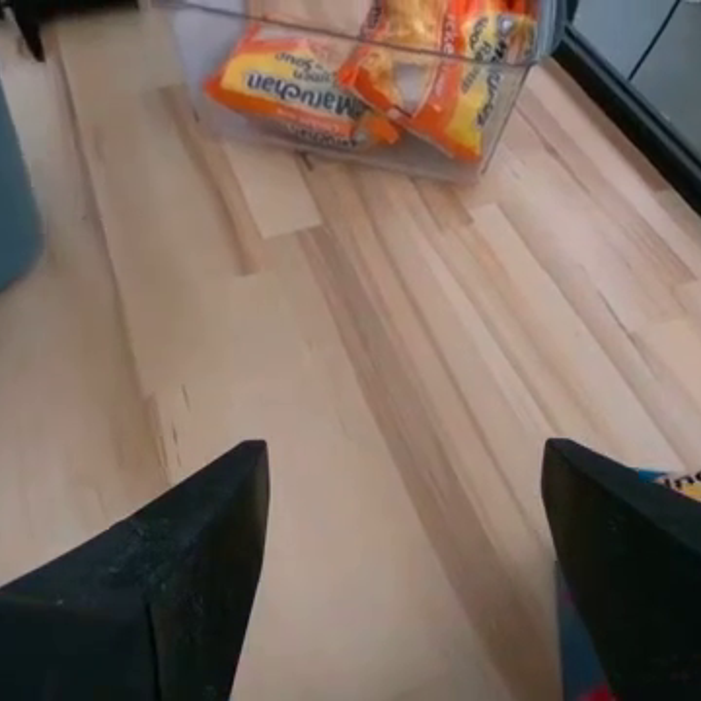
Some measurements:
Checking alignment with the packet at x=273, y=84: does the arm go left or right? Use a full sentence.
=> Horizontally, the packet at x=273, y=84 is offset from the gripper to the left.
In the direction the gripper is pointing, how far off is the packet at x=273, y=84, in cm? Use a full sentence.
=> For the fingertips to be even with the packet at x=273, y=84, the arm must advance 36.6 centimetres.
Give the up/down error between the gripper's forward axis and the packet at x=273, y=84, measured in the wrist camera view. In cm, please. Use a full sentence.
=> The gripper's vertical error to the packet at x=273, y=84, expressed in its own frame, is 7.6 centimetres up.
